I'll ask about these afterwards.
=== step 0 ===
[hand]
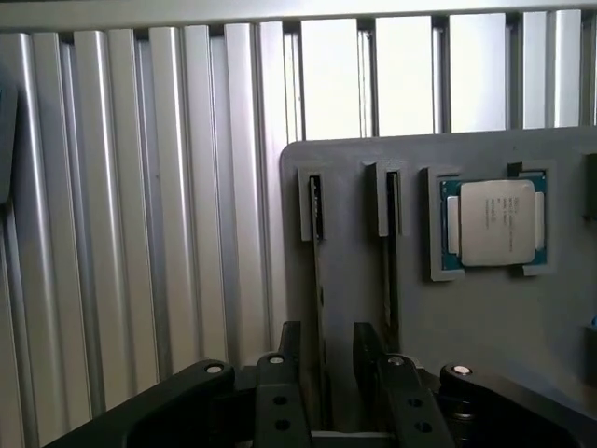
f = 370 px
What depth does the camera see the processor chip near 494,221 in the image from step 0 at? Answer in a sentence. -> Along the camera's viewing axis, the processor chip near 494,221 in the image from step 0 is 7.1 inches out.
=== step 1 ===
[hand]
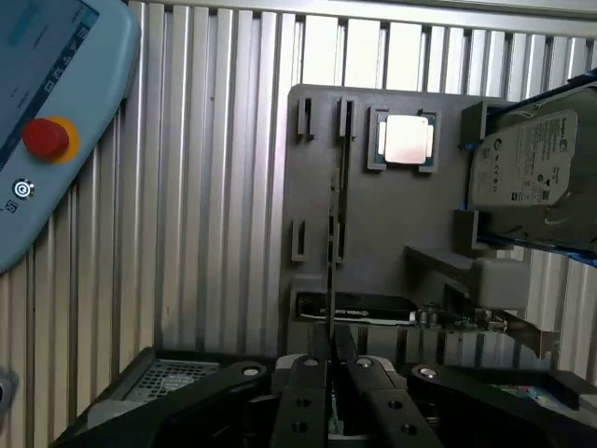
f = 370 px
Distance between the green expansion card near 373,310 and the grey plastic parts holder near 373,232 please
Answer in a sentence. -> The actual distance between the green expansion card near 373,310 and the grey plastic parts holder near 373,232 is close to 3.6 inches.
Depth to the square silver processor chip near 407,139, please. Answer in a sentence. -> The square silver processor chip near 407,139 appears at a camera distance of 12.8 inches.
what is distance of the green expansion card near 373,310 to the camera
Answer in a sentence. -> The camera sees the green expansion card near 373,310 at a depth of 10.9 inches.
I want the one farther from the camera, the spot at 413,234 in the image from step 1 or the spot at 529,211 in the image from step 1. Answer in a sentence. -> Between the spot at 413,234 in the image from step 1 and the spot at 529,211 in the image from step 1, the greater distance from the camera belongs to the spot at 413,234 in the image from step 1.
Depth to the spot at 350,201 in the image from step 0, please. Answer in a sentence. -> Along the camera's viewing axis, the spot at 350,201 in the image from step 0 is 7.6 inches out.
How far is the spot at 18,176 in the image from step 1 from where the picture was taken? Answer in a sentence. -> The depth at the spot at 18,176 in the image from step 1 is 11.8 inches.
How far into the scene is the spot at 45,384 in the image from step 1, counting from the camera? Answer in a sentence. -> The distance between the lens and the spot at 45,384 in the image from step 1 is 13.6 inches.
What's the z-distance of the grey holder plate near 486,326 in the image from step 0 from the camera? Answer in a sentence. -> Measured from the camera, the grey holder plate near 486,326 in the image from step 0 is 7.8 inches away.
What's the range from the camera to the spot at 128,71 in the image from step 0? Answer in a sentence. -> The range from the camera to the spot at 128,71 in the image from step 0 is 7.8 inches.
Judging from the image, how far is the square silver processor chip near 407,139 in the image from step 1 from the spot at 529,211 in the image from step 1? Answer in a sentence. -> The square silver processor chip near 407,139 in the image from step 1 and the spot at 529,211 in the image from step 1 sit about 4.6 inches from each other.
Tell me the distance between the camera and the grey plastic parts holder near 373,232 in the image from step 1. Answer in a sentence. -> The distance from the camera to the grey plastic parts holder near 373,232 in the image from step 1 is 13.6 inches.
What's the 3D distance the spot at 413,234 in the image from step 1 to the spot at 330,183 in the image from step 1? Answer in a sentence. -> The distance separating the spot at 413,234 in the image from step 1 and the spot at 330,183 in the image from step 1 is roughly 3.6 inches.
